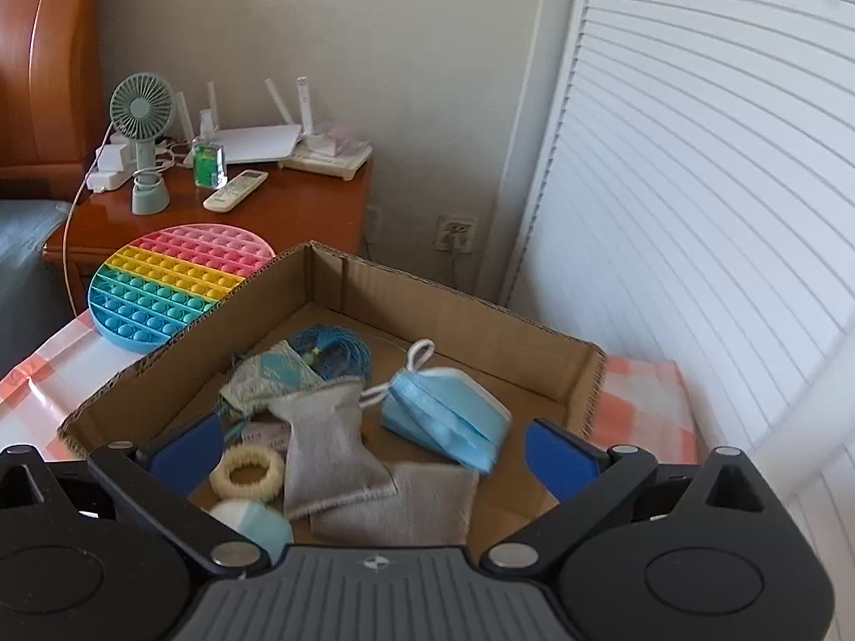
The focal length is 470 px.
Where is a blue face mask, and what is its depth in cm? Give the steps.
Position in the image: (436, 407)
Endpoints: (396, 373), (494, 461)
Span in pixels = sqrt((494 - 396)**2 + (461 - 373)**2) = 132 px
True span ~ 8.5 cm
Depth = focal length * true span / span in pixels = 470 * 8.5 / 132 = 30.3 cm
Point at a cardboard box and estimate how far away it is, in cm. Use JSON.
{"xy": [544, 373], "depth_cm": 34.1}
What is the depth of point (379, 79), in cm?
81.9
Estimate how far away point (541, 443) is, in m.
0.124
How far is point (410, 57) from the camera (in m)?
0.788
